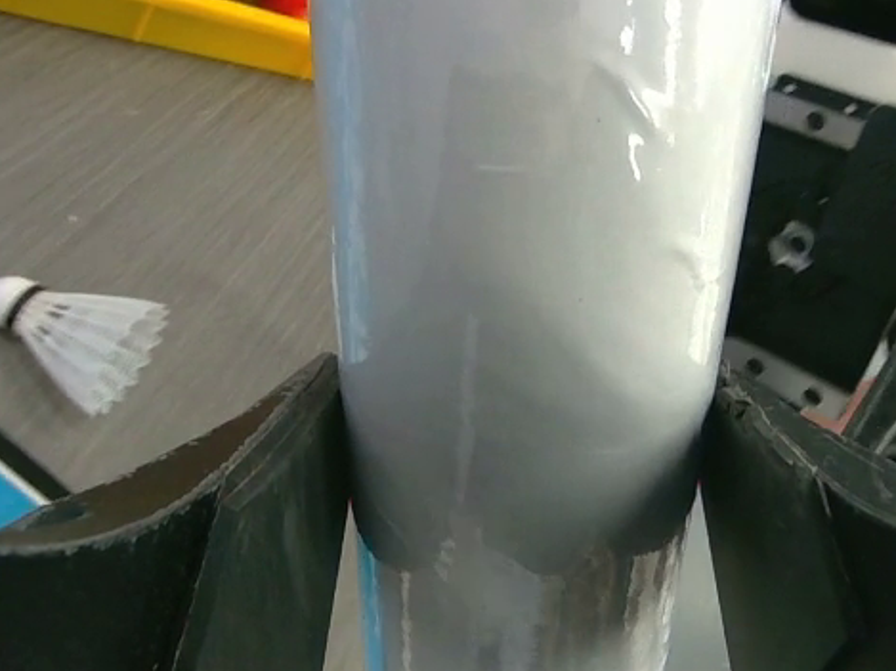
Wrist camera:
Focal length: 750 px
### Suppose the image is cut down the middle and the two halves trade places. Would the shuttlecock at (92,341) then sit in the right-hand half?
yes

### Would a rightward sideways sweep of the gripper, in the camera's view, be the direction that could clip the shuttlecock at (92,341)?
no

